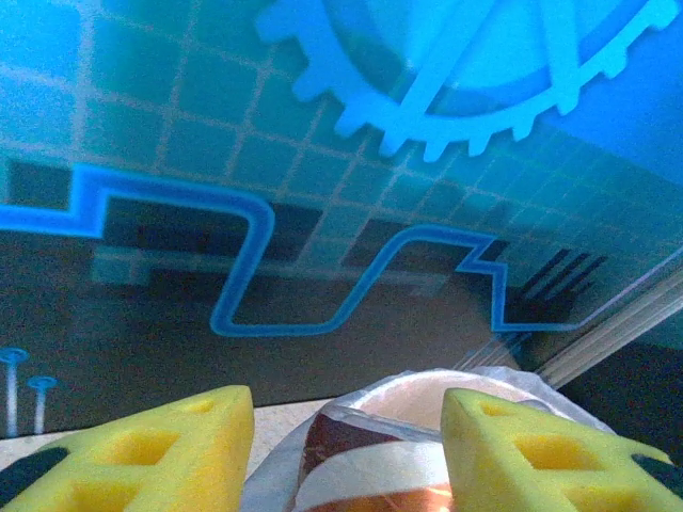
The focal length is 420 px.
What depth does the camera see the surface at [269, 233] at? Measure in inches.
11.3 inches
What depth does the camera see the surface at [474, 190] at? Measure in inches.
13.0 inches
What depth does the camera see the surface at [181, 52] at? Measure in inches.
7.3 inches
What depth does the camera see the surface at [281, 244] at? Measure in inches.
11.8 inches
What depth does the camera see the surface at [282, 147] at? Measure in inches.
9.5 inches
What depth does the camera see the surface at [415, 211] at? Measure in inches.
12.7 inches
